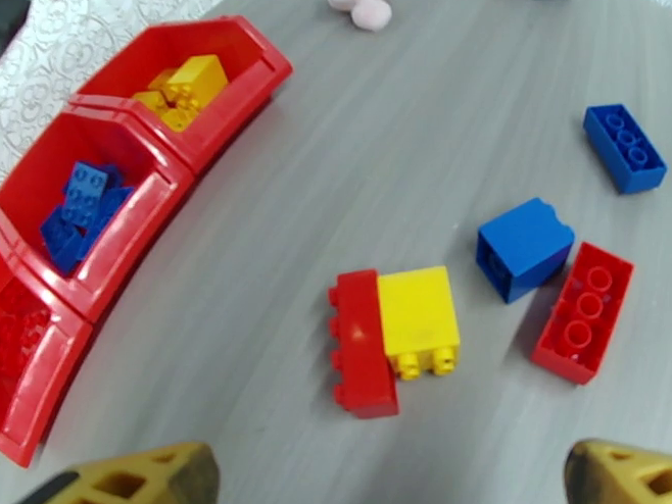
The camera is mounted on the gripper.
**Given that the yellow brick near (x=419, y=320) won't move, must the blue block near (x=524, y=247) go left or right to reach it?**
left

**Down or up in the picture: which way must the red brick near (x=363, y=344) go to end up at the blue block near (x=524, y=247)?**
up

**Going by the image alone, is the blue block near (x=524, y=247) on the right or the left of the red brick near (x=363, y=344)?**
right

**Would the fingertips go beyond being level with the yellow brick near (x=419, y=320) if the gripper moved 40 mm the way it points?**
nope

